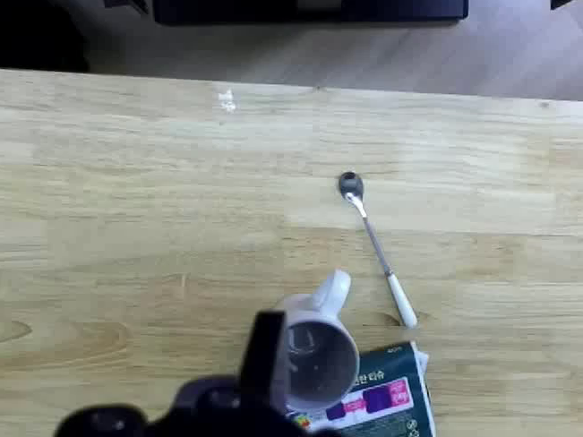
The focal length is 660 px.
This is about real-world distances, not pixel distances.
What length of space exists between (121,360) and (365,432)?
0.26 meters

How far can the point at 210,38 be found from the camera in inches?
53.25

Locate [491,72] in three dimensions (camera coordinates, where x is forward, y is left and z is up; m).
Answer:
(1.377, -0.422, 0.306)

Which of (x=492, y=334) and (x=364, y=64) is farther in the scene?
(x=364, y=64)

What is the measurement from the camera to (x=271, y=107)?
65.0 centimetres

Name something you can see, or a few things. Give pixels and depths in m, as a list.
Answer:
- spoon (402, 302): 0.673 m
- dark green packet (395, 432): 0.665 m
- wooden table (36, 248): 0.658 m

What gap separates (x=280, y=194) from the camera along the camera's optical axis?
2.167 feet

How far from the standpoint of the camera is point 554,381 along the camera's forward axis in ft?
2.29

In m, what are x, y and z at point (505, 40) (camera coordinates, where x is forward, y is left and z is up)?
(1.370, -0.449, 0.372)

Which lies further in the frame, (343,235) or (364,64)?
(364,64)

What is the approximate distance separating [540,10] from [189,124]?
3.304 feet

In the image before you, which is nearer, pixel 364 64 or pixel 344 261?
pixel 344 261

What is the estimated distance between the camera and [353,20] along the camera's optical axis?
4.285 feet

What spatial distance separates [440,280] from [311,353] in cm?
15.5

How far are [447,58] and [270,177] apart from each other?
84.3 centimetres

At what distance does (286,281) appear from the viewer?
671 millimetres

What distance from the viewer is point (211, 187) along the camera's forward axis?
65.7 centimetres

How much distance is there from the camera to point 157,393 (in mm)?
681
